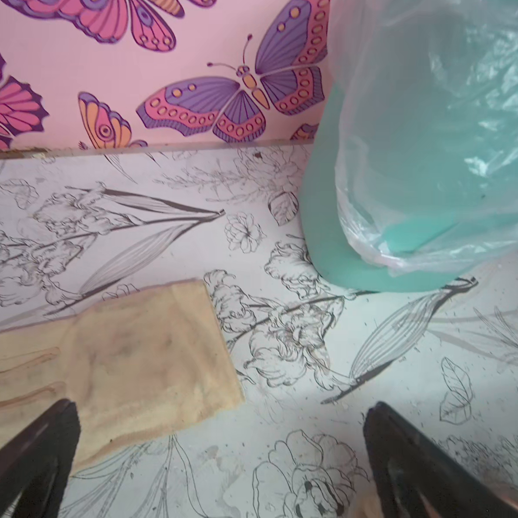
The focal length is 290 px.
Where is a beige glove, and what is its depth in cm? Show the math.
Pixel: (108, 366)
Endpoints: (68, 317), (113, 452)
Apparent span = √((113 − 68)² + (452 − 317)²) = 142 px
Real span ≈ 12.7 cm
Depth = focal length × real span ÷ apparent span = 290 × 12.7 ÷ 142 = 25.9 cm
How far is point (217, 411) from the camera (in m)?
0.273
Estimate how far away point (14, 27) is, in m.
0.352
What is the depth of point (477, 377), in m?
0.315
